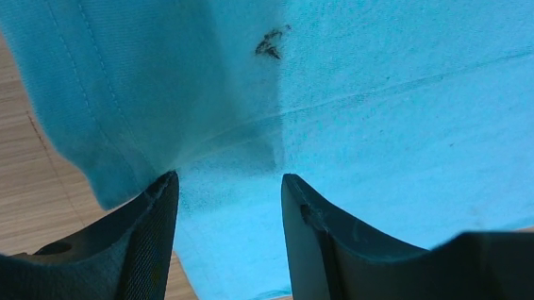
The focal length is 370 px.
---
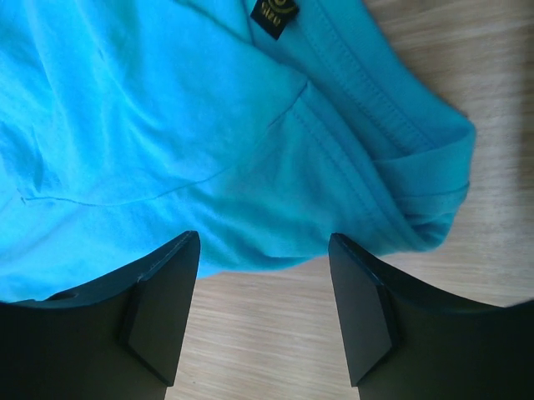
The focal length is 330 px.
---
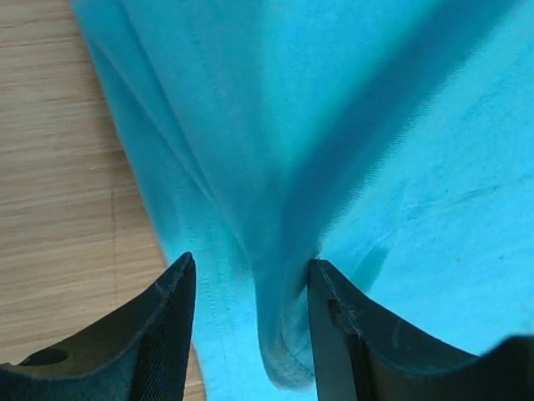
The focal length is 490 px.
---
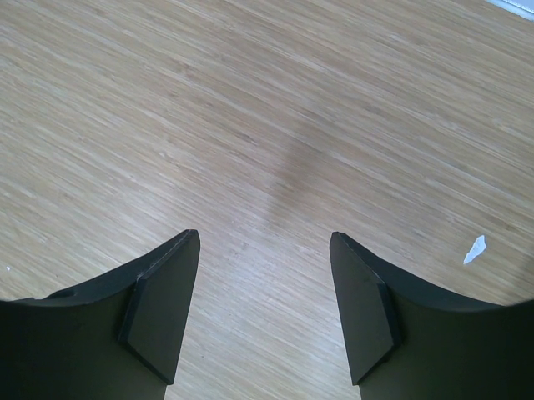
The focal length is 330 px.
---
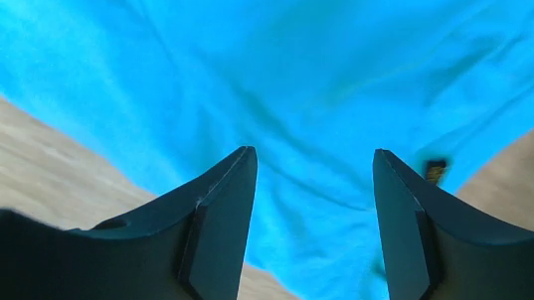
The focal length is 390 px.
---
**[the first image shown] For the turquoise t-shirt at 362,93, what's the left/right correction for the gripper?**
Right 4.9 cm.

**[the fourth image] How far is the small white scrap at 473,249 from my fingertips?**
22.8 cm.

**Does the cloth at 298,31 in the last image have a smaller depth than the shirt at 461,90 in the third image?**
No.

